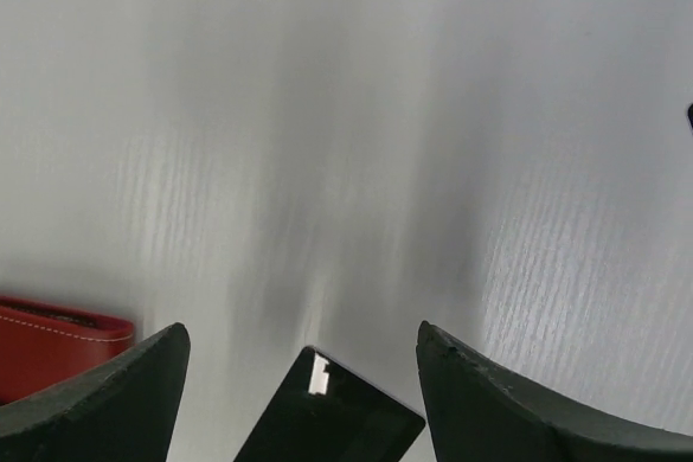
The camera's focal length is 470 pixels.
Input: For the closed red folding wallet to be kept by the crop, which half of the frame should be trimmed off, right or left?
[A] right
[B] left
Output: [A]
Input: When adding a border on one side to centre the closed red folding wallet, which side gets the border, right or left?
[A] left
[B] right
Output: [A]
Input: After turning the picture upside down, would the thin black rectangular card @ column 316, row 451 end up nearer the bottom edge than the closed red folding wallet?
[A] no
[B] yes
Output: [A]
